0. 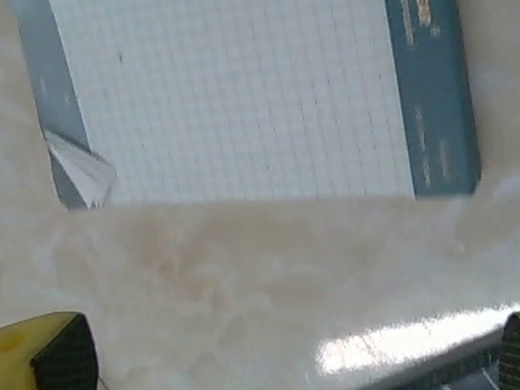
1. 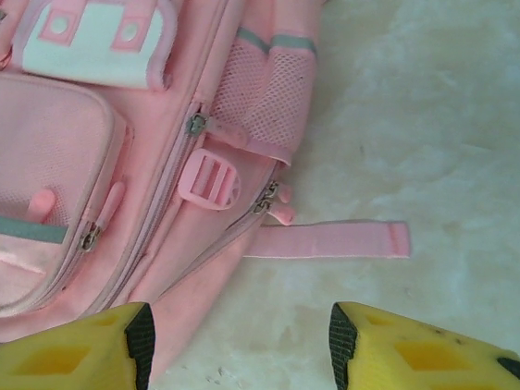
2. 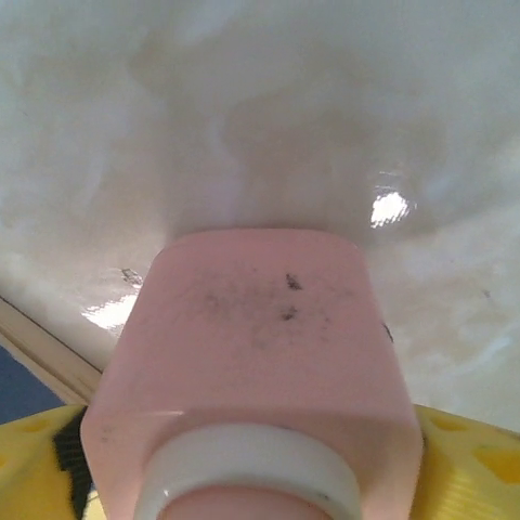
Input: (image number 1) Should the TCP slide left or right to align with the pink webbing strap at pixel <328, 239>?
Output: right
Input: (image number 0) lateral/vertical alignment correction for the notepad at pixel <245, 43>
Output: left: 1.5cm, up: 0.8cm
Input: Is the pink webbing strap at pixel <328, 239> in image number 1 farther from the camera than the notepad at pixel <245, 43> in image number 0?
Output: yes
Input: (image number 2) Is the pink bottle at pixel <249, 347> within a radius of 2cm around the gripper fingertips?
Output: no
